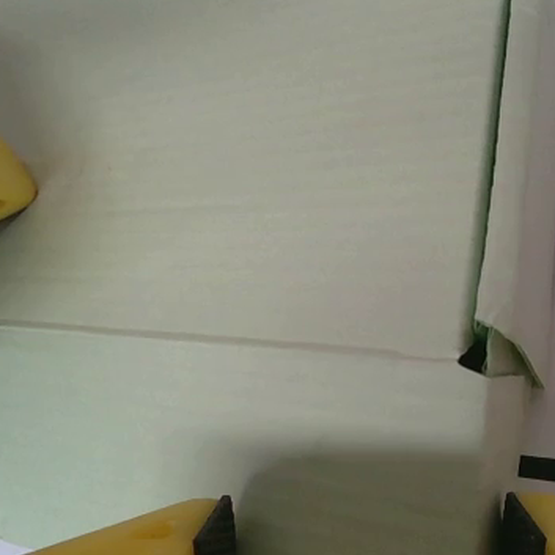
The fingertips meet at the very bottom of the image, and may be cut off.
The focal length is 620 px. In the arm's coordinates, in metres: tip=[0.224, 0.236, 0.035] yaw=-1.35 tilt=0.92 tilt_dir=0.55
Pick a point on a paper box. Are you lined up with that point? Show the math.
Paper box: at (283, 128)
Spot straight below the gripper: (368, 529)
Offset right in the image ≈ -0.009 m
Offset up in the image ≈ 0.068 m
Image right, in the arm's axes = (cos(yaw), sin(yaw)) = (cos(-1.35), sin(-1.35)) = (0.219, -0.976)
Image up, in the arm's axes = (-sin(yaw), cos(yaw)) = (0.976, 0.219)
Move = offset right × image right + offset up × image up = -0.009 × (0.219, -0.976) + 0.068 × (0.976, 0.219) = (0.064, 0.024) m
Goal = tip + move = (0.224, 0.236) + (0.064, 0.024) = (0.288, 0.260) m
Length of the move = √(0.064² + 0.024²) = 0.068 m
Lined up (within 0.02 m)? 0.068 ≥ 0.02, so no
